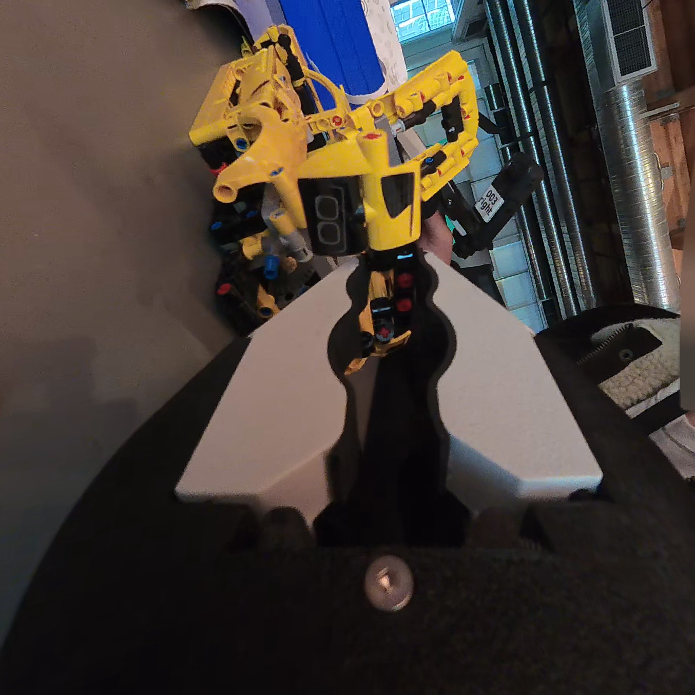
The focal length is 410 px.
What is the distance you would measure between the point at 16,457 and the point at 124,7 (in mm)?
178

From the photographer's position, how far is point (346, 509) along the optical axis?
0.245 m

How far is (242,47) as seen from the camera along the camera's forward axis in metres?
0.293

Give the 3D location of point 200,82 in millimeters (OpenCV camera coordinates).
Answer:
(-76, -143, 215)

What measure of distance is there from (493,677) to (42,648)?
0.051 meters

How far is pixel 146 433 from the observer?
80mm

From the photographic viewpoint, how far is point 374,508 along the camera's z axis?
0.843ft

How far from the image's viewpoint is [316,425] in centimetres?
7.7

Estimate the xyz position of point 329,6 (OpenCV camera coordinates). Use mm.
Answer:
(-21, -449, 492)

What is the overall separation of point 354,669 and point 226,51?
1.084ft

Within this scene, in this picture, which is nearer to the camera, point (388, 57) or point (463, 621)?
point (463, 621)

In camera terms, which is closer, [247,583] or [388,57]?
[247,583]

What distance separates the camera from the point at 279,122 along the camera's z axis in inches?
6.76

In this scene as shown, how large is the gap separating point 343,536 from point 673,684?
198 millimetres

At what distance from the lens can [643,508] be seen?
6.0cm

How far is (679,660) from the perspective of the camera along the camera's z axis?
4.4 cm

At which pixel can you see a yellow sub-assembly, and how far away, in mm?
(375, 207), 112 mm

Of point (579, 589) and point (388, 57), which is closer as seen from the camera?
point (579, 589)
